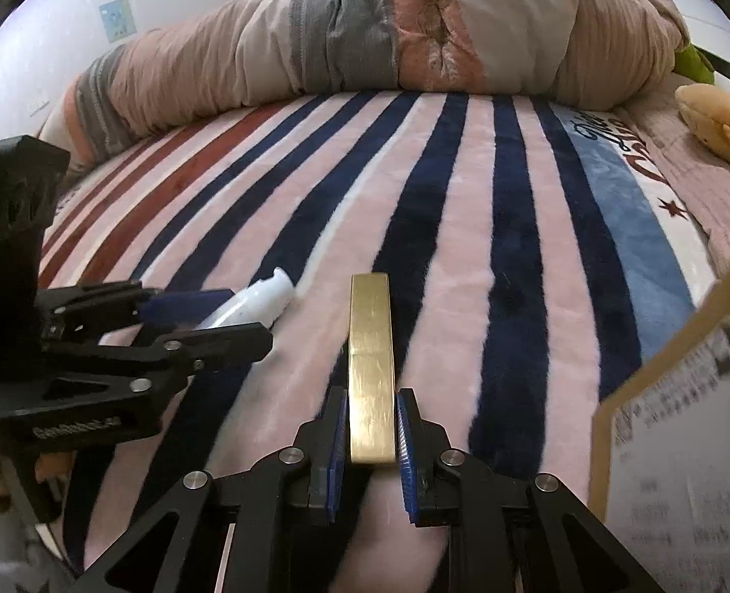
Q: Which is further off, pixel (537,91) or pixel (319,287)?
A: pixel (537,91)
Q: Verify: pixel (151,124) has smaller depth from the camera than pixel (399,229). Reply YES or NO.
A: NO
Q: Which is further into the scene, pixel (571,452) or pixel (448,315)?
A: pixel (448,315)
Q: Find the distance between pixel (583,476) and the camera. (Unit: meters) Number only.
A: 0.091
